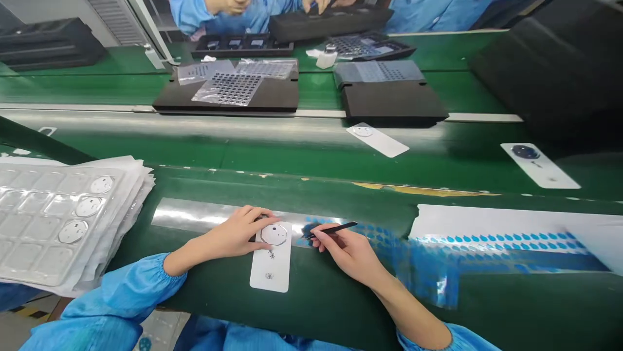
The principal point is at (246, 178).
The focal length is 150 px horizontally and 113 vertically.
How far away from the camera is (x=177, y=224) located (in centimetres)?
37.4

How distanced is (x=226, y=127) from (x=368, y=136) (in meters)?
0.437

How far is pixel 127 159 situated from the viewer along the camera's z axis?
1.260 feet

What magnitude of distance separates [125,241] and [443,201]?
751mm

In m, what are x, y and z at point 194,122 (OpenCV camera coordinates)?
(-0.186, -0.264, 0.549)

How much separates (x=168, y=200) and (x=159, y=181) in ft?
0.292

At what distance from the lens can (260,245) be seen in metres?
0.305

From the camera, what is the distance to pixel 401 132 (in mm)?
463

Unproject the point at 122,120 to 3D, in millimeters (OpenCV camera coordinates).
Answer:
(-466, -285, 577)

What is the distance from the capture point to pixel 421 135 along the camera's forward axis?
1.490ft

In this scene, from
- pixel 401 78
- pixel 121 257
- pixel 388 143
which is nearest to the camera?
pixel 121 257

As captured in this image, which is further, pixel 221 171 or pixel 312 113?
pixel 312 113

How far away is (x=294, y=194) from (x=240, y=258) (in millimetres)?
221

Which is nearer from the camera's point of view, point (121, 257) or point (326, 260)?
point (326, 260)

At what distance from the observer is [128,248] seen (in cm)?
36.2

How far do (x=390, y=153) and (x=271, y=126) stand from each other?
1.159ft

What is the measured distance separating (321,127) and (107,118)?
778mm

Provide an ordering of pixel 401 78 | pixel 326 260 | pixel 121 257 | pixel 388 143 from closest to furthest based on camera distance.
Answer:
1. pixel 326 260
2. pixel 121 257
3. pixel 388 143
4. pixel 401 78

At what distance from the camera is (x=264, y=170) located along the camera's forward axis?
421 millimetres

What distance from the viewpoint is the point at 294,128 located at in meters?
0.493

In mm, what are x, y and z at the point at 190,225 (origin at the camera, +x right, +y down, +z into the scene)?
(-134, 149, 369)

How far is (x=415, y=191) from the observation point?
14.65 inches

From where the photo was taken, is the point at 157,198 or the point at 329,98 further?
the point at 329,98
